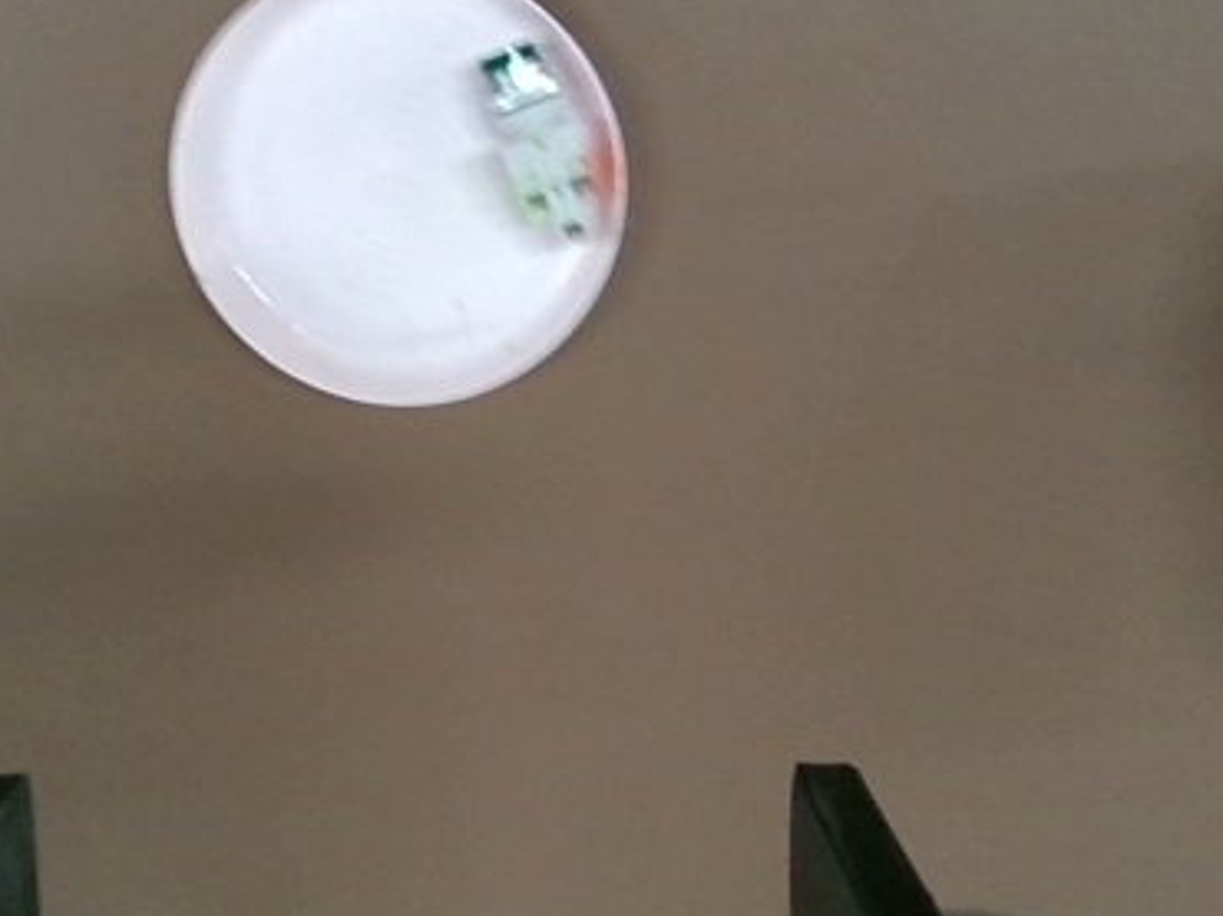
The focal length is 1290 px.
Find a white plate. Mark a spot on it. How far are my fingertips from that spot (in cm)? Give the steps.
Where the fingertips would meet: at (422, 796), depth ≈ 16.4 cm
White plate: at (355, 233), depth ≈ 54.5 cm
Ahead = object depth - fingertip depth = 54.5 - 16.4 = 38.1 cm
Right of the fingertips ≈ -5.2 cm
Down from the fingertips ≈ -9.6 cm
Straight-line distance = √(ahead² + right² + down²) = √(38.1² + (-5.2)² + (-9.6)²) = 39.6 cm
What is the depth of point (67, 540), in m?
0.579
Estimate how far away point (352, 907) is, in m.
0.614
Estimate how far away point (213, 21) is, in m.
0.530
